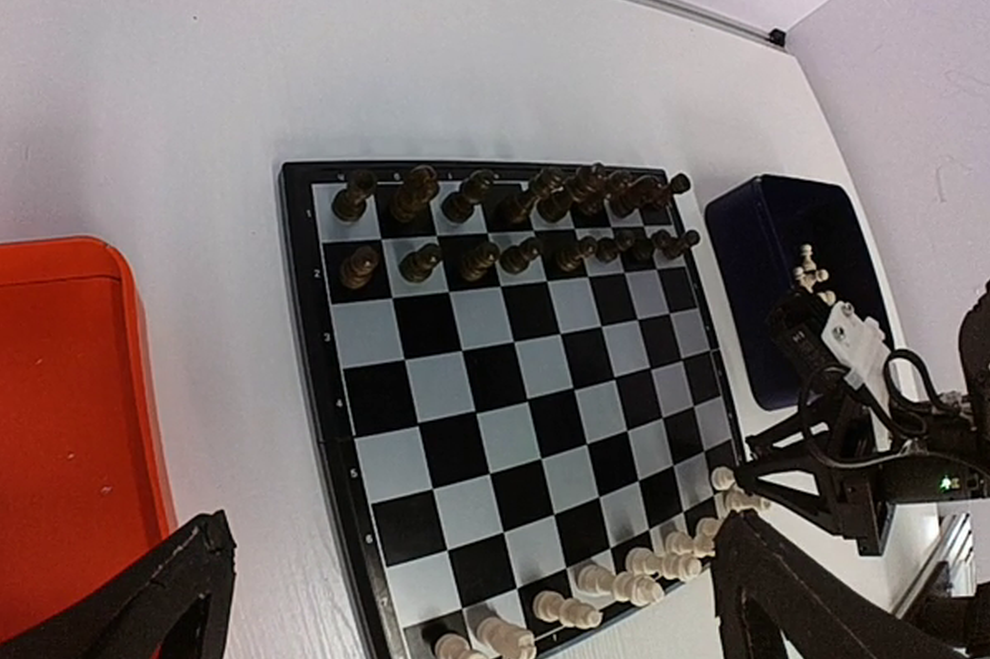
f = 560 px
Question: Operator question: is the board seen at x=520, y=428 to the gripper's left in this view? Format: JSON
Answer: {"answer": false}

Question: What's the sideways correction so the jaws line up with the orange tray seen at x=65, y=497? (in inches) Format: JSON Count left as positive.
Answer: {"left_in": 7.1}

Question: Distance the end effector must still advance to draw level with the board? (in inches) Format: JSON
Answer: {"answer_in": 6.3}

Question: Report the distance the orange tray lies ahead of the fingertips along the gripper's heading. (in inches) Format: JSON
Answer: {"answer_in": 2.6}

